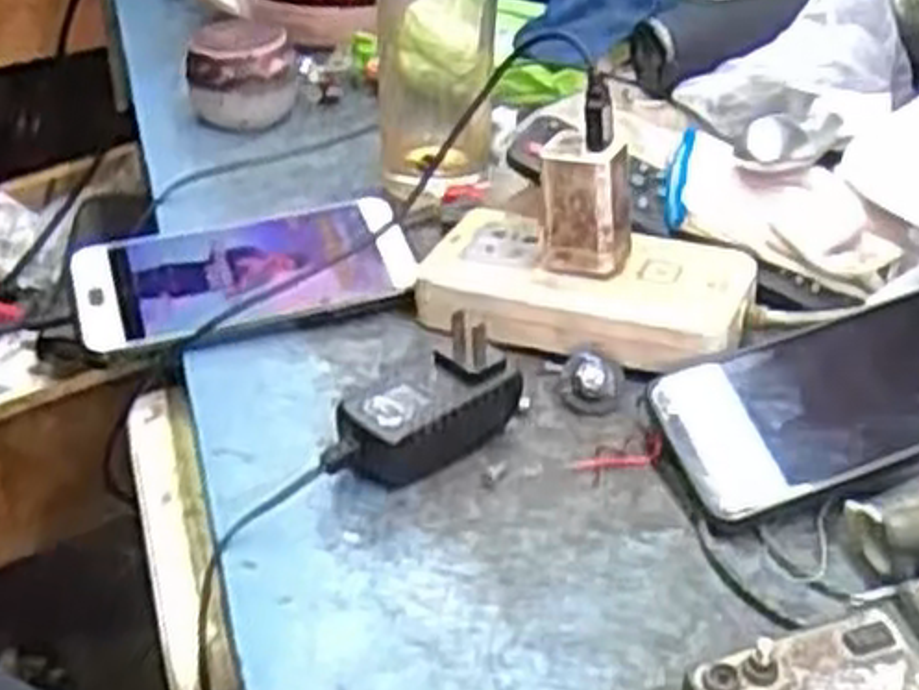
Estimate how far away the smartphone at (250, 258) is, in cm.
62.9
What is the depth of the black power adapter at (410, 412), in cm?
53.4
